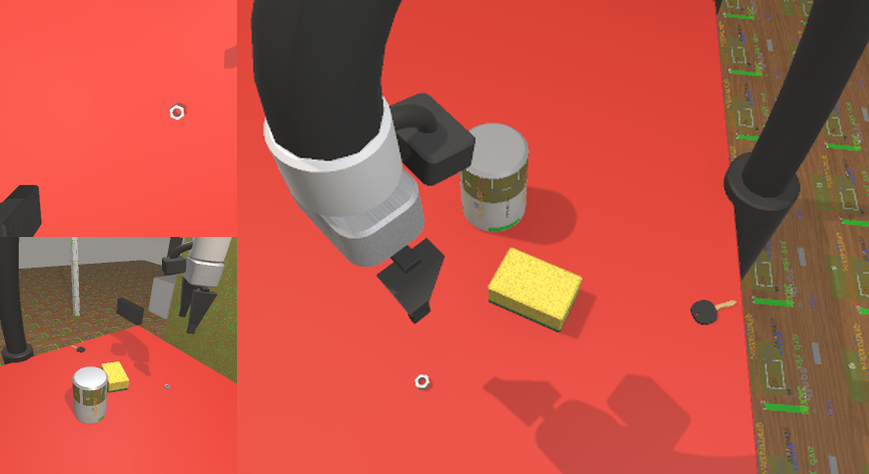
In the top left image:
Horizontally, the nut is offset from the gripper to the right.
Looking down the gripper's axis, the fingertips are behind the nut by 19.7 centimeters.
